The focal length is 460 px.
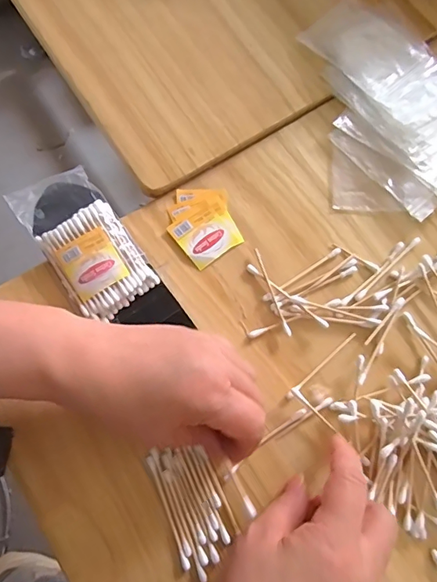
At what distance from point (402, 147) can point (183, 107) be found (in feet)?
0.580

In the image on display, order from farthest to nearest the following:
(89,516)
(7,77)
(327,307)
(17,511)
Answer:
(7,77) → (17,511) → (327,307) → (89,516)

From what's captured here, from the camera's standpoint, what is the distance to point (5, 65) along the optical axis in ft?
3.213

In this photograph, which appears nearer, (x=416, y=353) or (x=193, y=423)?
(x=193, y=423)

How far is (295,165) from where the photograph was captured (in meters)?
0.376

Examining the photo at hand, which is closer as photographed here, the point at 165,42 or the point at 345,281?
the point at 345,281

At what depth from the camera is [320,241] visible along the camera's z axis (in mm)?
360

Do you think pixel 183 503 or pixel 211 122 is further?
pixel 211 122

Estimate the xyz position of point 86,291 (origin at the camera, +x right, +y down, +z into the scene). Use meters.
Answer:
(-0.094, 0.000, 0.325)

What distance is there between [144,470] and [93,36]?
0.354 metres

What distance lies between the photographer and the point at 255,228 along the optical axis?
1.188 ft

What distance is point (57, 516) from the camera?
29.5 cm

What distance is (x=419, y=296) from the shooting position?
1.153 ft

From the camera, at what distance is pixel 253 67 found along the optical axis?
39.4cm

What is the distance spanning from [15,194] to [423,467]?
34.6 centimetres

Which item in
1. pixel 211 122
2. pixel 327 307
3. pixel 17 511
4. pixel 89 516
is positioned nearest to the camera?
pixel 89 516

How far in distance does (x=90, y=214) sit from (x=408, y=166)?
0.813 feet

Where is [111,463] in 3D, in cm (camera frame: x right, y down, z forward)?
(-7.2, 11.6, 30.5)

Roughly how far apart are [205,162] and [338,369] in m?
0.187

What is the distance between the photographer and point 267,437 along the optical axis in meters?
0.319

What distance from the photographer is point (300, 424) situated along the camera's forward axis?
1.064 feet

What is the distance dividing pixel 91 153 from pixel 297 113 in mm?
687

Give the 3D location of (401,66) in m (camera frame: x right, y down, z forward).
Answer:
(0.149, -0.183, 0.386)
